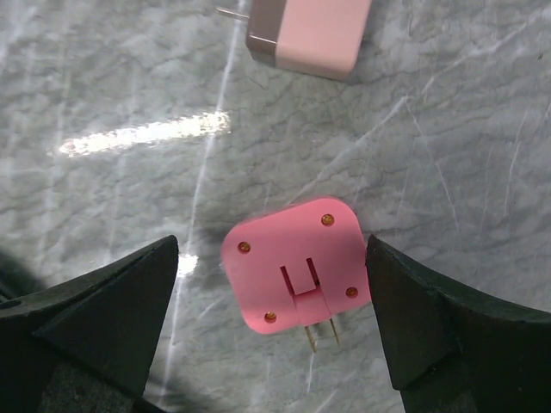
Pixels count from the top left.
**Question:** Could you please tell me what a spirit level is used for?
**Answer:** A spirit level is used to check whether a surface is perfectly horizontal or vertical.

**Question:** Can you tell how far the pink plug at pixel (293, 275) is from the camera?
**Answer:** It's roughly 0.153 m from the lens.

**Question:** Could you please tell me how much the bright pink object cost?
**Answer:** I'm sorry, but the photo can't tell me its price.

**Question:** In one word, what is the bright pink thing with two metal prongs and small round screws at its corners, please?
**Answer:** Plug.

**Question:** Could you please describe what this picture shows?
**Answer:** Two black gripper fingers reach toward a bright pink object with two thin metal prongs on a scuffed grey surface, with a paler pink and brown object near the top edge.

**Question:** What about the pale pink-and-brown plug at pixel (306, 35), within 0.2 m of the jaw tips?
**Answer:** Yes.

